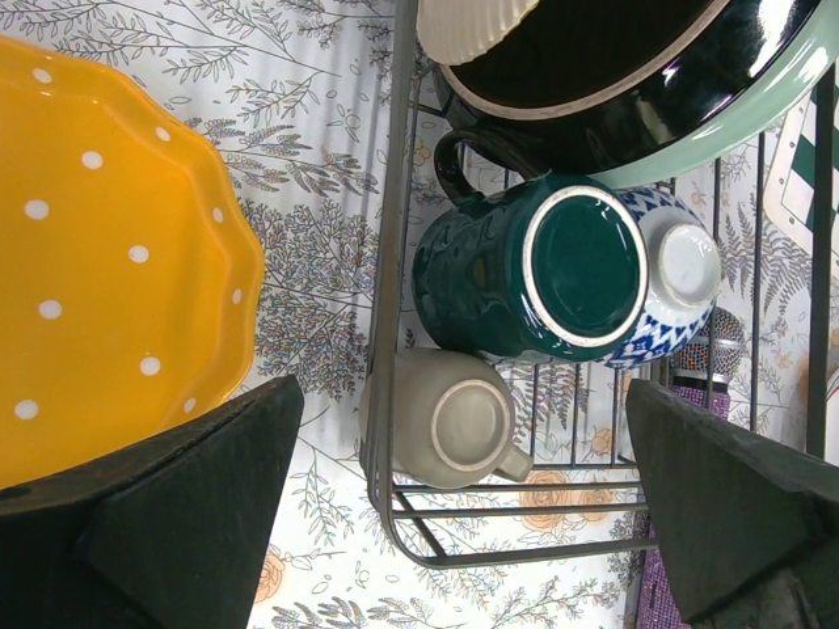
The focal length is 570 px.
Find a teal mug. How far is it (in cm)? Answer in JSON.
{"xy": [531, 274], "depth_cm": 22.6}
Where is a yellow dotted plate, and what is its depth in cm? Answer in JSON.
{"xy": [87, 256], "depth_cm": 24.1}
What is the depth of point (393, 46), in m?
0.319
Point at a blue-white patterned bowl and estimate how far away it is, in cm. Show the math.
Location: (682, 252)
Opposite edges: (658, 358), (674, 197)
Apparent size = √((674 − 658)² + (358 − 197)²) = 162 px
True size ≈ 9.5 cm
Depth = focal length × true size ÷ apparent size = 570 × 9.5 ÷ 162 = 33.4 cm
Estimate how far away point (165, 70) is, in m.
0.267
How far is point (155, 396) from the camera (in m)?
0.252
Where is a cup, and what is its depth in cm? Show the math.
Location: (450, 418)
Opposite edges: (455, 353), (463, 485)
Apparent size = √((463 − 455)² + (485 − 353)²) = 132 px
True size ≈ 5.8 cm
Depth = focal length × true size ÷ apparent size = 570 × 5.8 ÷ 132 = 25.0 cm
